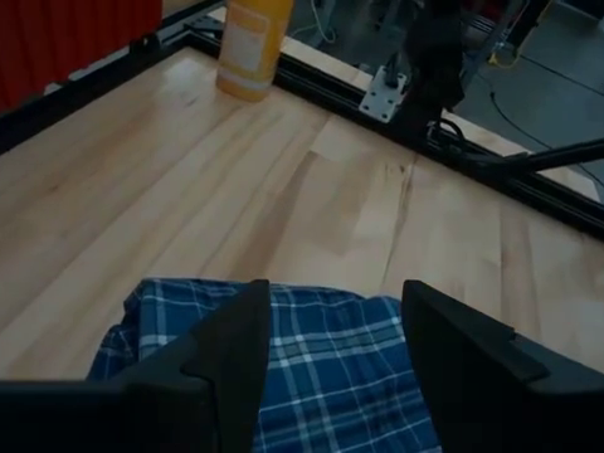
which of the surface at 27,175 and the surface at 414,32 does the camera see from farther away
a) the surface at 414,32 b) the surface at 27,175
a
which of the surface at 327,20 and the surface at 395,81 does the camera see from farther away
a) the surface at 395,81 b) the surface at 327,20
b
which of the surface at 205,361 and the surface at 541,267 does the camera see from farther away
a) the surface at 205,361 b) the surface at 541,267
b
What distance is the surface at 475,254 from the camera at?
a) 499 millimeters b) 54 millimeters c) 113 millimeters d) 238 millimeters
a
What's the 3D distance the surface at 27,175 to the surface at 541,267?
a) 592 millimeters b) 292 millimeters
a
